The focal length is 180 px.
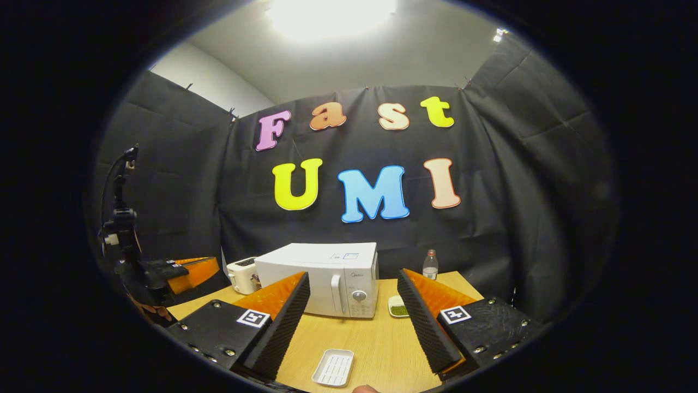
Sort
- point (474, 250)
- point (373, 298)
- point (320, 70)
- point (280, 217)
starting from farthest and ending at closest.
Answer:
point (320, 70), point (280, 217), point (474, 250), point (373, 298)

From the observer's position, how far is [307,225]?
908mm

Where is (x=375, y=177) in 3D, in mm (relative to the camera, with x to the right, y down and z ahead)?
(123, -132, 884)

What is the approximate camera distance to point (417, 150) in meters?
0.865

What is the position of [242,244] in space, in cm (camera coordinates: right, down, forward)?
(-71.2, 33.0, 95.9)

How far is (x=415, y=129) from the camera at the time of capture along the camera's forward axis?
2.893 feet

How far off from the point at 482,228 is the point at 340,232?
0.758 metres

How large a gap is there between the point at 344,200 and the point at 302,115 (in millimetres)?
718

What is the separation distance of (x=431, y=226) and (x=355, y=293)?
1.804 ft

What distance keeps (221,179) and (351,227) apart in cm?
106.0

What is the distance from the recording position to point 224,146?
1054 mm

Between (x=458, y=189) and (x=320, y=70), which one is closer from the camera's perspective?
(x=458, y=189)

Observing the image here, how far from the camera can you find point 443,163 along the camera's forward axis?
0.830 meters

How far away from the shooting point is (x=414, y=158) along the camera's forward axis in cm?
86.3

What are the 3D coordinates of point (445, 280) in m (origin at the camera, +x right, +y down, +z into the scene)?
(0.430, 0.415, 0.638)

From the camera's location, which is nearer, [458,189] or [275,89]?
[458,189]

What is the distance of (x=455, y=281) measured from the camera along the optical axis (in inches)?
23.63

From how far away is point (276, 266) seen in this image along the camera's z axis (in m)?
0.497

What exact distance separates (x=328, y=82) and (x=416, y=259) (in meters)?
2.604

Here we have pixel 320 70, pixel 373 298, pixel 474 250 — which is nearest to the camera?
pixel 373 298

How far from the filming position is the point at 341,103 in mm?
983

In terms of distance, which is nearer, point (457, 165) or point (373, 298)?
point (373, 298)

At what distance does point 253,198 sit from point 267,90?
7.110 ft
